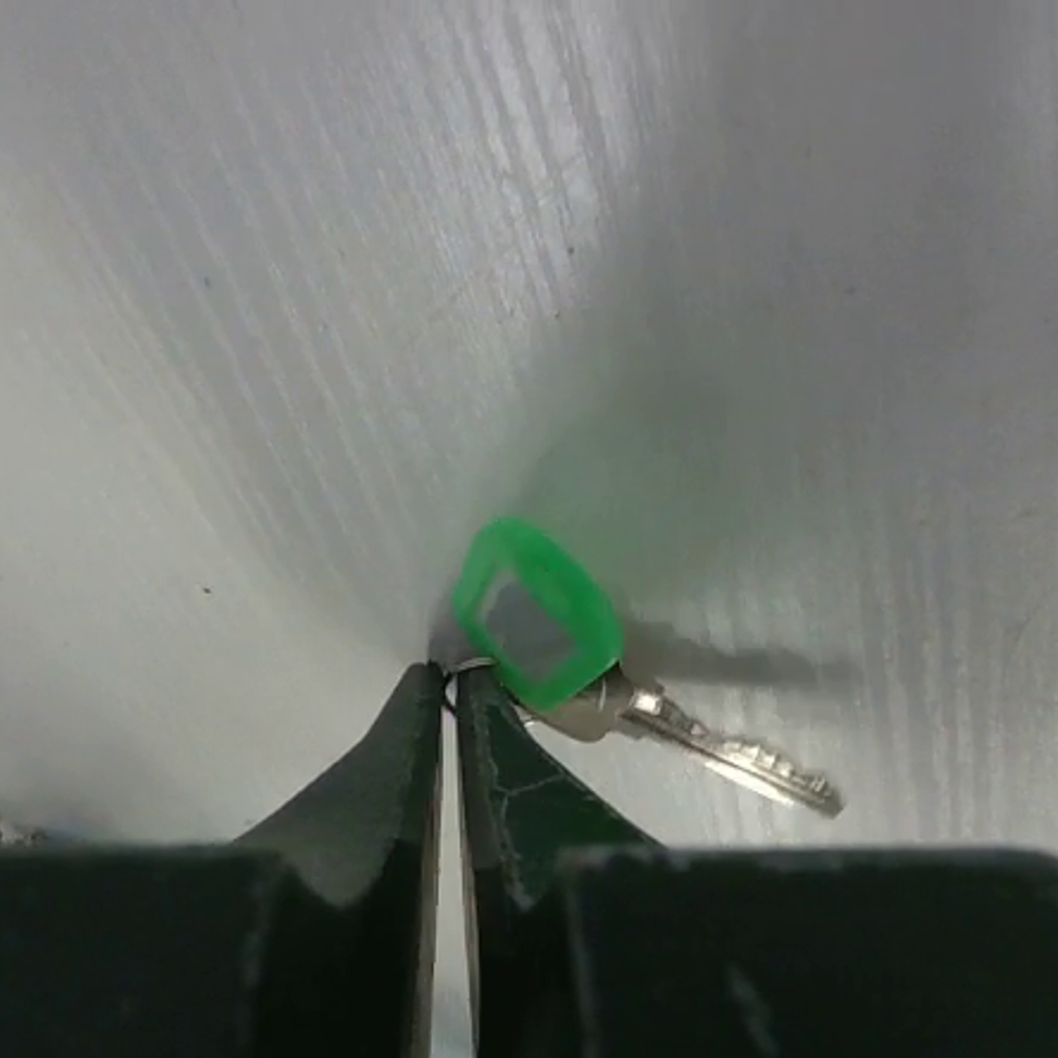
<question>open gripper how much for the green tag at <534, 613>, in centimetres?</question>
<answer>2.6 centimetres</answer>
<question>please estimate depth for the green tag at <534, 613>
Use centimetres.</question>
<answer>13.1 centimetres</answer>
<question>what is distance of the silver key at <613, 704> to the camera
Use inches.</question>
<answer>5.4 inches</answer>
